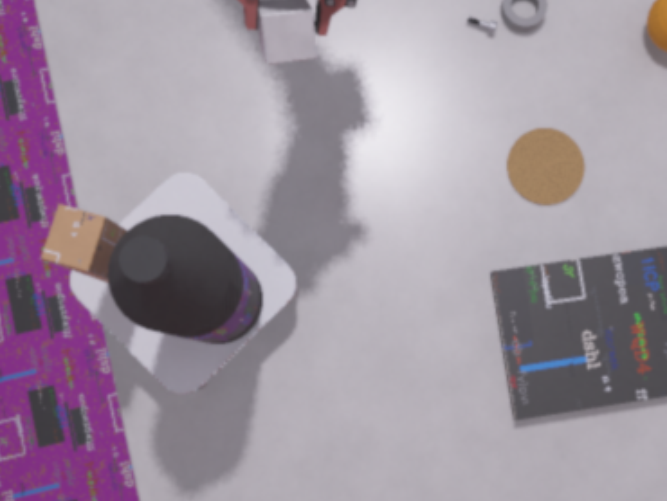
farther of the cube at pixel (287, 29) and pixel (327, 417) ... Pixel (327, 417).
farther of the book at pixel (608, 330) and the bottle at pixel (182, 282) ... The book.
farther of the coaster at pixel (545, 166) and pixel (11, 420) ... Pixel (11, 420).
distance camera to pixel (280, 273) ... 89.5 cm.
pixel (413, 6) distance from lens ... 101.5 cm.
